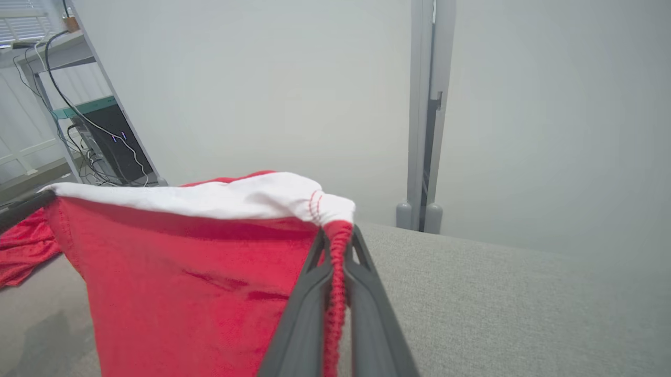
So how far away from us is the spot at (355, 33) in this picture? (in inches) Maybe 19.6 in.
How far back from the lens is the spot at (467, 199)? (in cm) It's 60.4 cm away.
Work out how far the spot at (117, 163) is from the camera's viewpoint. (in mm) Approximately 1508 mm.
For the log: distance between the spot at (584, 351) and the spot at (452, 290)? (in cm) Approximately 11.7 cm.
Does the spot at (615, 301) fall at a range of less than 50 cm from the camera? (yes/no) Yes
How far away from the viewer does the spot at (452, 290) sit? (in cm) About 27.9 cm.
